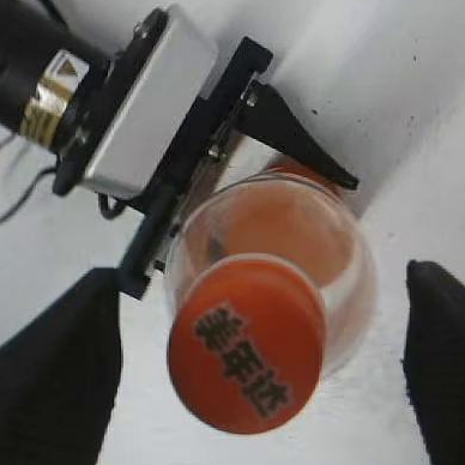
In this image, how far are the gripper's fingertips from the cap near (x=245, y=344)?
0.6 inches
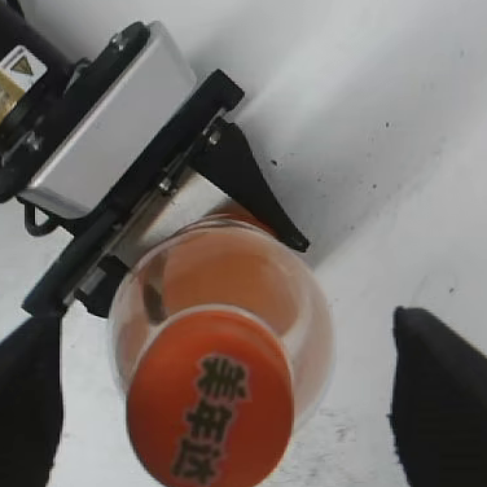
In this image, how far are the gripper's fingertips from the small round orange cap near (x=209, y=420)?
0.7 inches
